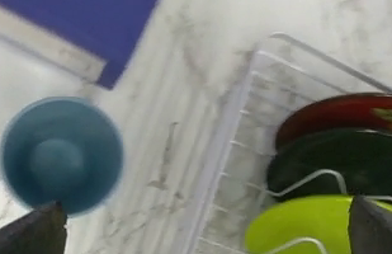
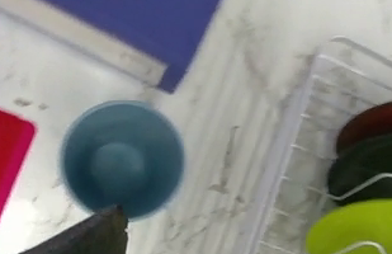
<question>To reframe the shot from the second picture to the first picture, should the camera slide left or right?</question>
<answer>Right</answer>
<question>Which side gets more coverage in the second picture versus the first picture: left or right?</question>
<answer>Left</answer>
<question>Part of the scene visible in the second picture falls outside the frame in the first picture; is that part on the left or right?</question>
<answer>Left</answer>
